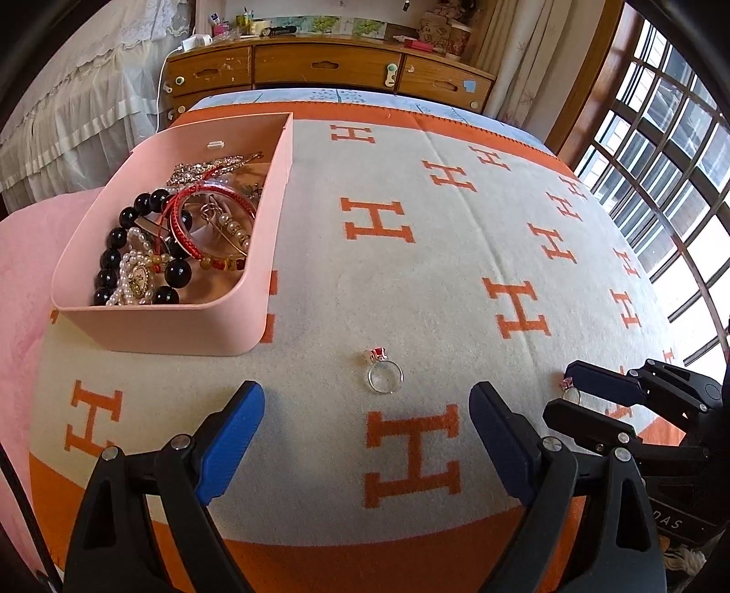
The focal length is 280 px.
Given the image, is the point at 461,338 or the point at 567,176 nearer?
the point at 461,338

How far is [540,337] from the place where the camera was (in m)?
0.157

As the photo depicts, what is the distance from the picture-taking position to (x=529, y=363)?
0.478 ft

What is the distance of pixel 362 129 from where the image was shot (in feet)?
0.886

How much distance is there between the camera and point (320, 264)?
0.160 meters

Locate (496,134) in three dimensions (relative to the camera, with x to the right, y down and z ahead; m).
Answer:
(0.218, -0.288, 0.357)

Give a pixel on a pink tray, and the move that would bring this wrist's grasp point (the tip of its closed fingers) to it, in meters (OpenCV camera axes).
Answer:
(182,326), offset (-0.071, -0.028, -0.037)

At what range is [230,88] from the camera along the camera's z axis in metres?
0.672

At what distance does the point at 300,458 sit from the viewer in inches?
4.18

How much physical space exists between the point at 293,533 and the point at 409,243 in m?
0.177

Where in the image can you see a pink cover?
[23, 273]

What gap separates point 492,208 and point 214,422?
255 millimetres

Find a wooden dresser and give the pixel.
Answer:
(329,68)

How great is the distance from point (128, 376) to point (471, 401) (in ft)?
0.560

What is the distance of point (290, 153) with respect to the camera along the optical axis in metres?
0.196

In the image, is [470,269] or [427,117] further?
[427,117]

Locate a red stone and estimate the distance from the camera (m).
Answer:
(384, 373), 0.132 m

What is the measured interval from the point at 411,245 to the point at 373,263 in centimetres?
3.2

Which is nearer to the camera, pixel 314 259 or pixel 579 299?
pixel 314 259

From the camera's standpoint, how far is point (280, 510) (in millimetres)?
92

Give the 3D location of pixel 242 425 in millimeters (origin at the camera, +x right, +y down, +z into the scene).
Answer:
(-44, 42, 89)
